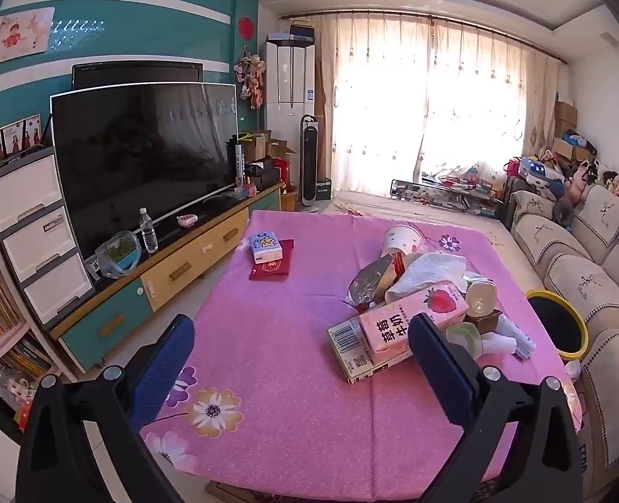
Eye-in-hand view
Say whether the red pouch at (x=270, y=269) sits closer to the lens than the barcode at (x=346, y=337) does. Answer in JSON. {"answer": false}
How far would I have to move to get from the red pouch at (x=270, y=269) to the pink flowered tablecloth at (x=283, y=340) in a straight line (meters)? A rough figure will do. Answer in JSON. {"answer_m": 0.17}
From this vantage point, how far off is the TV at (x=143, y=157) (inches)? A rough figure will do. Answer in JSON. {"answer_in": 47}
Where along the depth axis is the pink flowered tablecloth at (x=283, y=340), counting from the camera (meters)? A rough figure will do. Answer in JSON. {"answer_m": 0.34}
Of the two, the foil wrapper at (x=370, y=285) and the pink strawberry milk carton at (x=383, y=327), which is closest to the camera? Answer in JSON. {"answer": "pink strawberry milk carton"}
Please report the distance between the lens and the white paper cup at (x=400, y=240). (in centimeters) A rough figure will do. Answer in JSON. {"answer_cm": 47}
